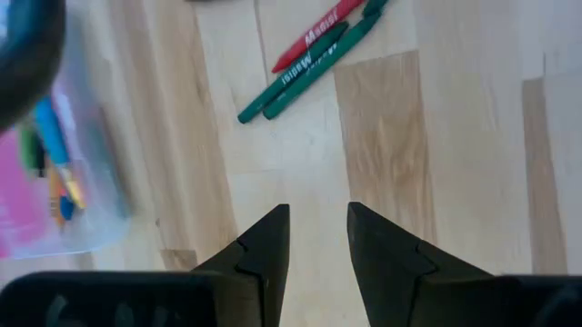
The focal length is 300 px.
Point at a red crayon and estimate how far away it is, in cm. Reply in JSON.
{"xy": [338, 13], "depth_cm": 16.2}
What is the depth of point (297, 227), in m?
0.200
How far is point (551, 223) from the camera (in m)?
0.147
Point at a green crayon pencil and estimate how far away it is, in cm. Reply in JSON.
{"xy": [302, 64], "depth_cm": 17.2}
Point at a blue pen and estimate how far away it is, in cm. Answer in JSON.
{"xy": [43, 113], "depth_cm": 23.5}
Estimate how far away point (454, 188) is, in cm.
16.1
